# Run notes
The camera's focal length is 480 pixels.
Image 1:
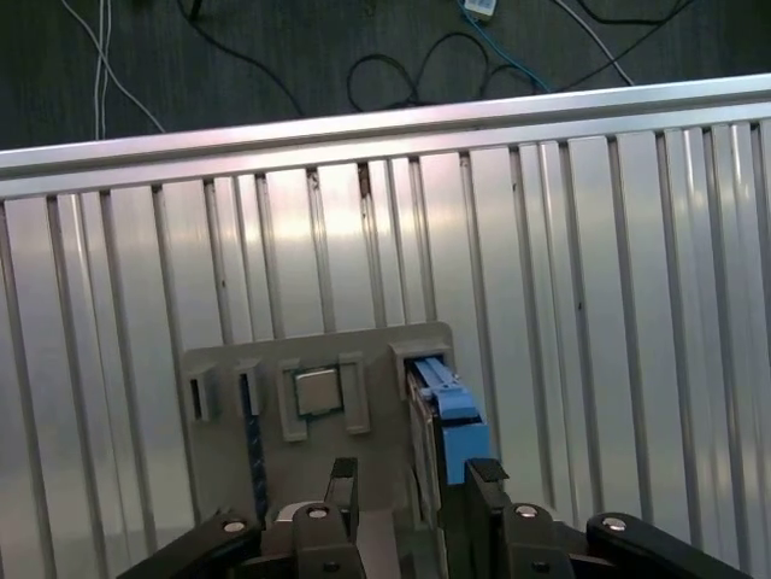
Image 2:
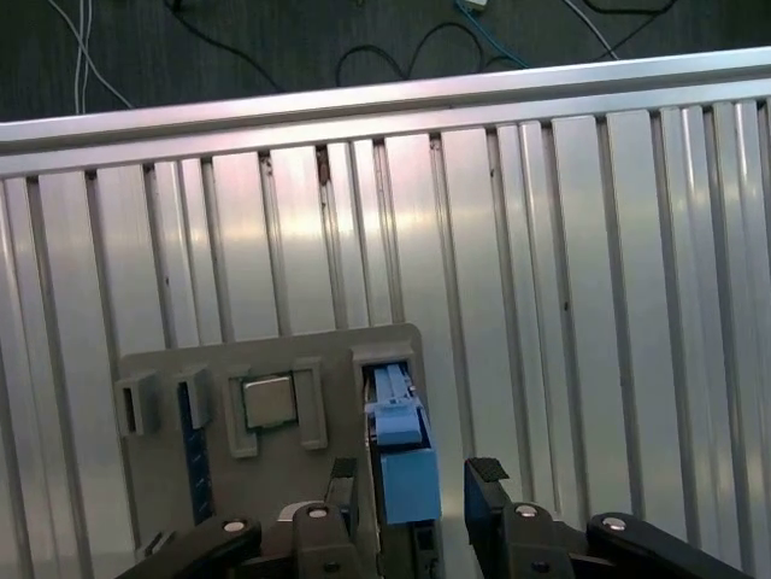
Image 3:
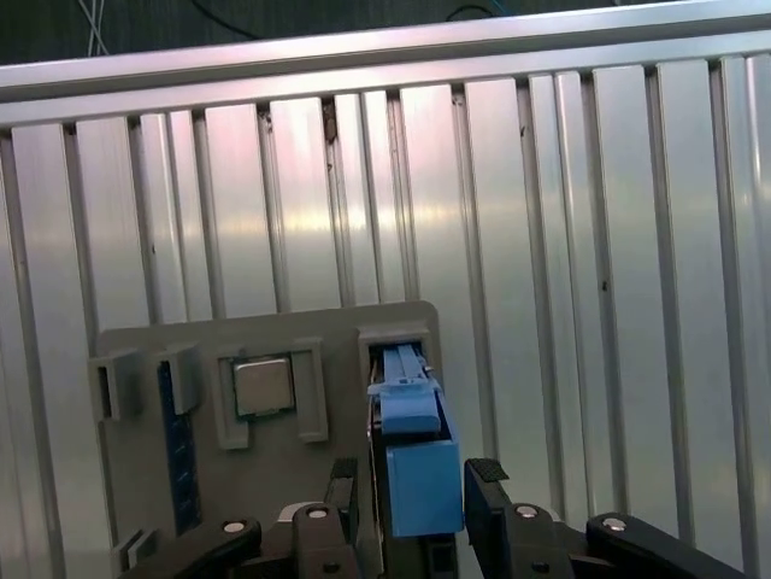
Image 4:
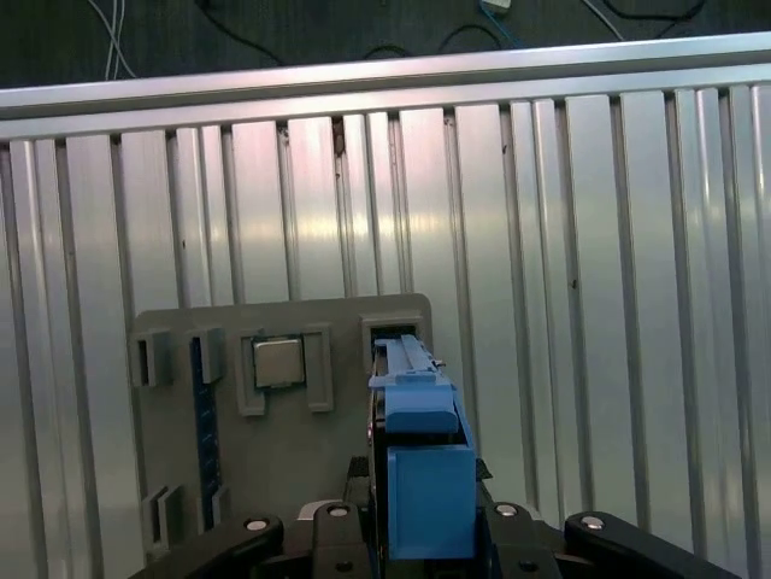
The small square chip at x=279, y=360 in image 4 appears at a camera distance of 0.324 m.
